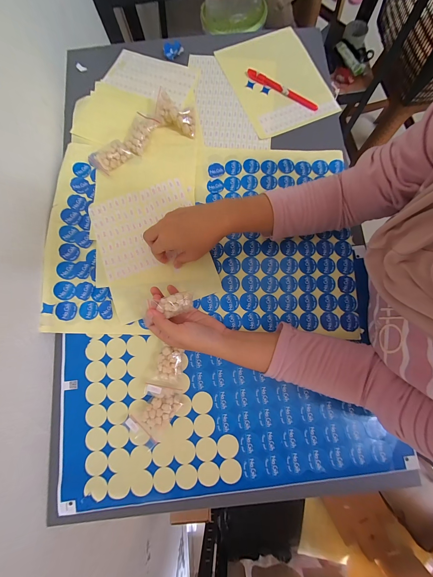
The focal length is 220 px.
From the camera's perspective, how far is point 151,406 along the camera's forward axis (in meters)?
0.305

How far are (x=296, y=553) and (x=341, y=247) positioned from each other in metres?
1.362

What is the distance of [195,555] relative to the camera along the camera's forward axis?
1125 millimetres

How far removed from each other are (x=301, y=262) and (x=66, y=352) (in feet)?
1.261

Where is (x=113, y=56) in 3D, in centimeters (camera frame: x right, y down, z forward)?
(-20.1, -45.1, 43.7)

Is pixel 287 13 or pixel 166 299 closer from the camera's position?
pixel 166 299

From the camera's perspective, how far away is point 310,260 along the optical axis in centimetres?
36.0

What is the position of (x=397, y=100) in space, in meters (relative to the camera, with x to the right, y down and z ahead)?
(0.753, -0.780, 0.937)

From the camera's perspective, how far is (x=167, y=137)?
0.394 metres

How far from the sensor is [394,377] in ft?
0.806

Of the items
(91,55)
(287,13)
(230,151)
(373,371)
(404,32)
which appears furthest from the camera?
(287,13)

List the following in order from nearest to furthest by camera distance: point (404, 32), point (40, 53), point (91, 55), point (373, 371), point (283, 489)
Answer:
point (373, 371) < point (283, 489) < point (91, 55) < point (40, 53) < point (404, 32)

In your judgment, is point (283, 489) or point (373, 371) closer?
point (373, 371)

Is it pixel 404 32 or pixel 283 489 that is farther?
pixel 404 32

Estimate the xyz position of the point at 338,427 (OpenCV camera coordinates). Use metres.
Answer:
(0.172, 0.197, 0.317)

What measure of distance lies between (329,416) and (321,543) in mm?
1196

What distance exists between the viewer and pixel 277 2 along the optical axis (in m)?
0.997

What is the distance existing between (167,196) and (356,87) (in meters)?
1.056

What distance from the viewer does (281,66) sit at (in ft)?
1.398

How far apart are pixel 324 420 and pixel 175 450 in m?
0.214

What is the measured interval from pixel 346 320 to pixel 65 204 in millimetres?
480

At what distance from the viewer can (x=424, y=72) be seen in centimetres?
73.7

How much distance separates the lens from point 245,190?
0.382 m
